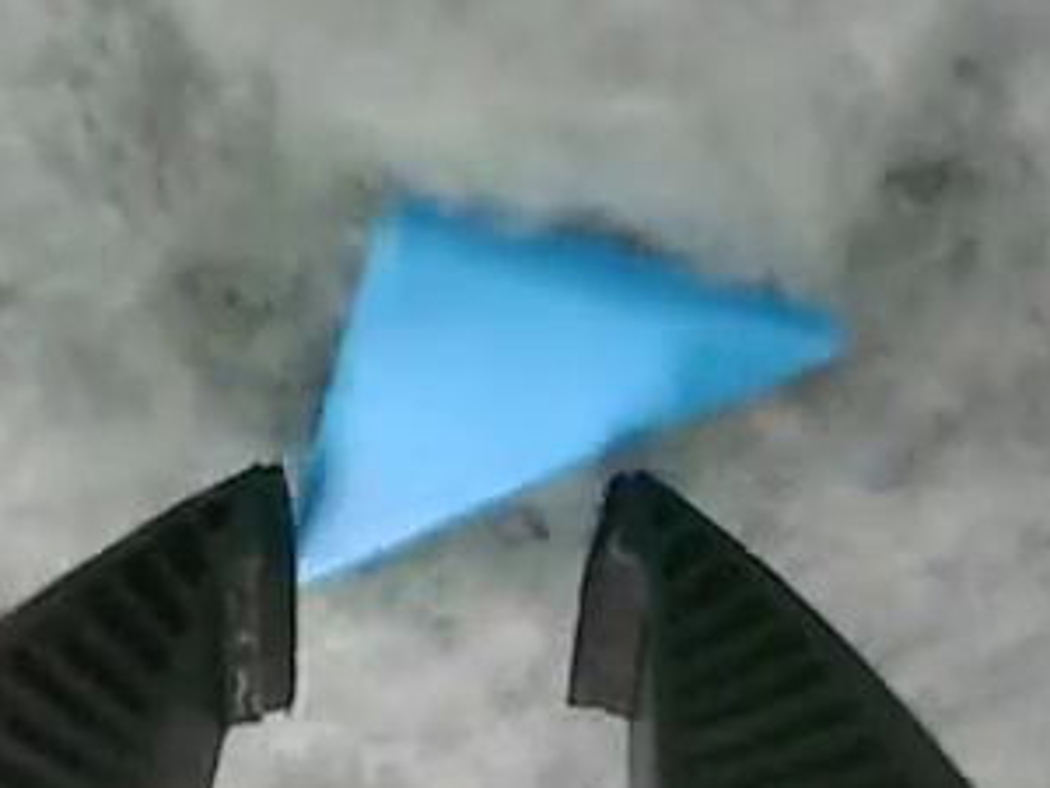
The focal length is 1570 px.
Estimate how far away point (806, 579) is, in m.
0.129
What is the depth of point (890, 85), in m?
0.111
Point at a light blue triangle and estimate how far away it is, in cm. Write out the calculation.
Position in the image: (544, 365)
Opposite edges: (468, 211), (576, 462)
Size in the image = √((576 - 468)² + (462 - 211)²) = 273 px
Real size ≈ 2.0 cm
Depth = focal length · real size / size in the image = 1570 · 2.0 / 273 = 11.5 cm
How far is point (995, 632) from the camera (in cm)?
13.0
